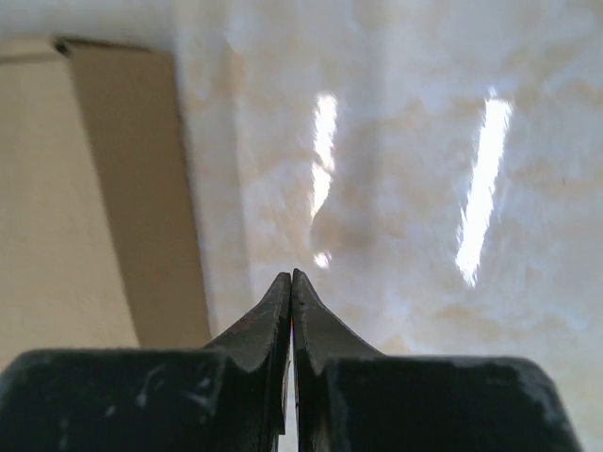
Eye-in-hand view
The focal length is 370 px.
Guess how far the box at x=86, y=188 is from the lens. Reply in plain English.

It's roughly 5.1 inches from the lens.

So how far away from us is the spot at pixel x=71, y=266 in this picture? Reply in plain English.

It's roughly 5.7 inches from the lens.

Depth reading at the spot at pixel x=40, y=151? Reply in plain English.

It's 5.1 inches away.

Depth reading at the spot at pixel x=75, y=27? Reply in plain English.

That's 6.5 inches.

Tell me how far it is between the spot at pixel x=130, y=139 and the box at x=86, y=188. Reply in plain English.

I'd say 1.0 inches.

How far back from the lens is the spot at pixel x=130, y=139? Reply in plain English.

Depth: 5.4 inches.

What's the depth of the spot at pixel x=97, y=266 in this frame? Reply in plain English.

5.6 inches or so.

I'd like the distance from the camera to the spot at pixel x=326, y=104. Reply in plain English.

That's 6.0 inches.

